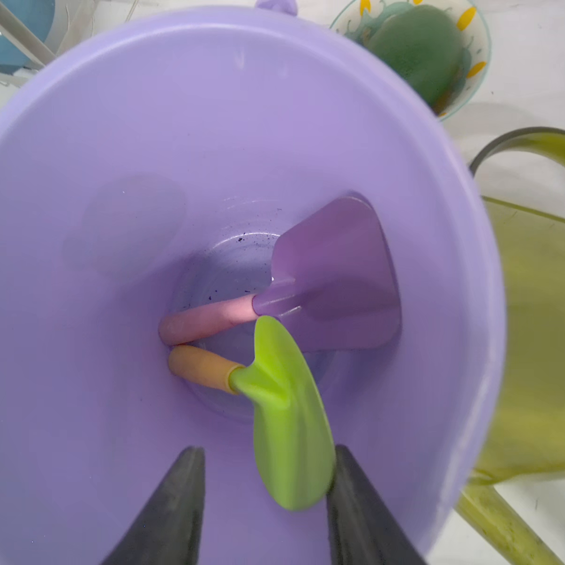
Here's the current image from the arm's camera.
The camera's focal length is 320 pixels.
**If a plan requires the pink handle near (197,322) to be right of the gripper in the camera view, is that requirement met?**
no

**If someone behind the camera can't find the purple trowel, should I say check to the left or right of the pink handle near (197,322)?**
right

**If a vertical line swept across the image from right to left, which would it hit last: the purple trowel or the orange-yellow handle near (194,363)?**
the orange-yellow handle

**Suppose the image is mirrored so that its top and bottom trade places. Is the orange-yellow handle near (194,363) then on the left or right side?**
left

